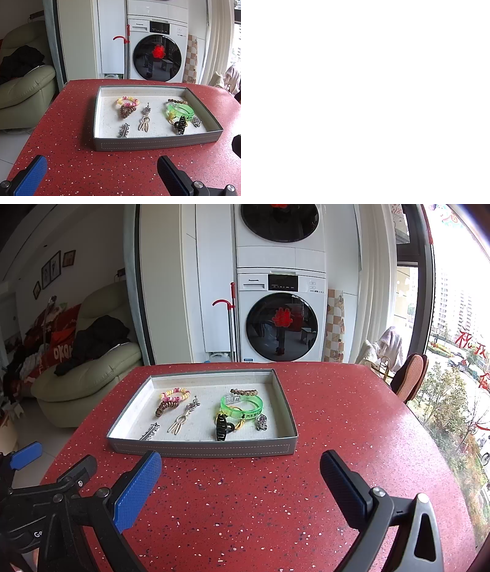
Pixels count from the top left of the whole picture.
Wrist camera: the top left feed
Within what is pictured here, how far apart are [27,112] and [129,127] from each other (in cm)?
87.0

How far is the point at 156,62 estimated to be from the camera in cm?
126.6

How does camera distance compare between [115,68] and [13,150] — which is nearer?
[13,150]

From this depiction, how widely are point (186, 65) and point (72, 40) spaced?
115.9 cm

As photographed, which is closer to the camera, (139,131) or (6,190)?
(6,190)

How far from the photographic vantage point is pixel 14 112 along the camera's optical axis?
77.1cm

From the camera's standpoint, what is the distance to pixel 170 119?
303 mm

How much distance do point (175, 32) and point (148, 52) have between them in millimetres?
360

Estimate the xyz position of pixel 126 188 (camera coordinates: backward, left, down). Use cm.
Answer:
(-16.8, -1.3, 13.5)

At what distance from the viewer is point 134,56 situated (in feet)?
4.064

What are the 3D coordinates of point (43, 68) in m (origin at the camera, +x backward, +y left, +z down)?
(-0.914, 0.599, -0.258)

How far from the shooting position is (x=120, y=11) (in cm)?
105.7

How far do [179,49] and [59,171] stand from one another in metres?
1.367

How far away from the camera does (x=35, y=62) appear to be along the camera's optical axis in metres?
1.011

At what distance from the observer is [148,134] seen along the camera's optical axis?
0.269 meters

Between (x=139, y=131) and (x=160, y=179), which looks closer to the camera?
(x=160, y=179)

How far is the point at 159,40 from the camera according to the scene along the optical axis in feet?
3.772
